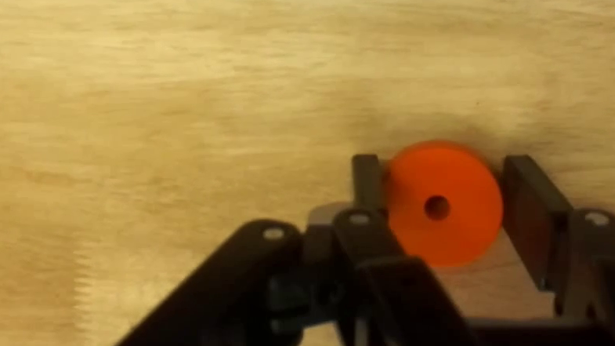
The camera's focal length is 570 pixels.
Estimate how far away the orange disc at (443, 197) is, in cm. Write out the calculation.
Physical size ≈ 3.6 cm
Edges: (437, 141), (451, 266)
Apparent size = √((451 − 437)² + (266 − 141)²) = 126 px
Distance from the camera = focal length × physical size / apparent size = 570 × 3.6 / 126 = 16.3 cm
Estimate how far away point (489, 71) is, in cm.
16.8
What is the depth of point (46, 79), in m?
0.18
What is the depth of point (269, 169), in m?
0.18
